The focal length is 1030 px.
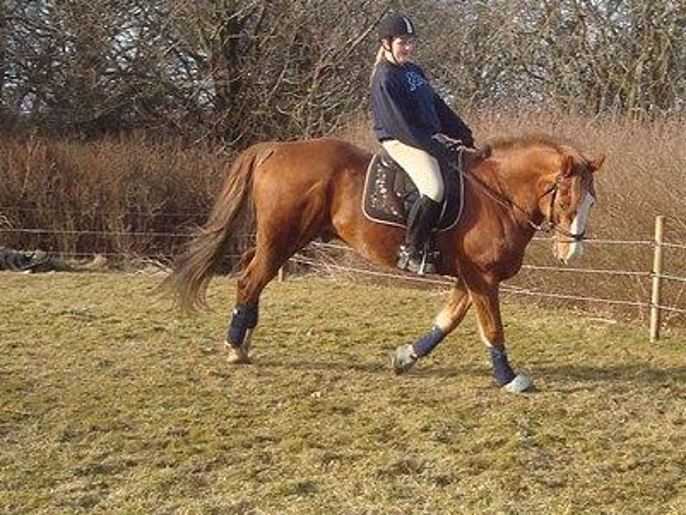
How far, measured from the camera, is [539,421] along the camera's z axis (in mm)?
6653

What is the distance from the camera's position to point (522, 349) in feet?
30.5

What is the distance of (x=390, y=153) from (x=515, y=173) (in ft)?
3.00

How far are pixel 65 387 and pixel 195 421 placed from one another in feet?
4.72

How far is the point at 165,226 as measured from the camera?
1937 cm

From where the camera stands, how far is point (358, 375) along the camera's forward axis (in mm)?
7993

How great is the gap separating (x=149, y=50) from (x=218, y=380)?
55.1ft

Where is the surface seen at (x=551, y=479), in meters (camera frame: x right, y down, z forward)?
(1.12, 1.20, 5.50)

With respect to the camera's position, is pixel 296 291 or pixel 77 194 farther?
pixel 77 194

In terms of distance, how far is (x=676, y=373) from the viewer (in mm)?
8176

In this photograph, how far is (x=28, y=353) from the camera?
29.4 ft

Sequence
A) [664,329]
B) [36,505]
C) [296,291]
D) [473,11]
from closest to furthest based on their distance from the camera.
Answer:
[36,505] → [664,329] → [296,291] → [473,11]

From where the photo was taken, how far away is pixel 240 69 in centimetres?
2291

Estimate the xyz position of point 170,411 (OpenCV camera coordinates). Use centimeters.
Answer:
(-114, 102, 699)

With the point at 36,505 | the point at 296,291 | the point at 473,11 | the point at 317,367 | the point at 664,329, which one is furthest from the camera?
the point at 473,11

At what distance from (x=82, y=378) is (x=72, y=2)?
17.5 meters

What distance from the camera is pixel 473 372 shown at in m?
8.12

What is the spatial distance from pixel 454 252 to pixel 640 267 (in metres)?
4.94

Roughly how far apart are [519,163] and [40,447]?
3690 mm

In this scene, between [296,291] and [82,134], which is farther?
[82,134]

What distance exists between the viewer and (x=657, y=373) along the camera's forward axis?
817cm

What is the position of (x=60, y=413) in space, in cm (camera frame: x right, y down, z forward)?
(-184, 102, 697)

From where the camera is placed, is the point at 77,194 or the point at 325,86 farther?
the point at 325,86
